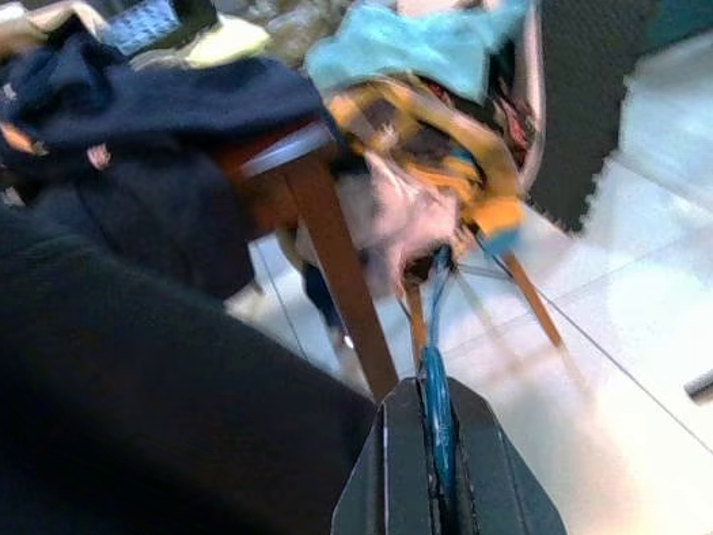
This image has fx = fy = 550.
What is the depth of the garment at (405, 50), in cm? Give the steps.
Actual size ≈ 25.0 cm
Opposite edges: (310, 50), (496, 50)
Size in pixels = 496 - 310 = 186 px
Distance from the camera = focal length · actual size / size in pixels = 550 · 25.0 / 186 = 73.9 cm
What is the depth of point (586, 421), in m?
0.94
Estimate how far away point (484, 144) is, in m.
0.69
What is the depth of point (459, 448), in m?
0.08
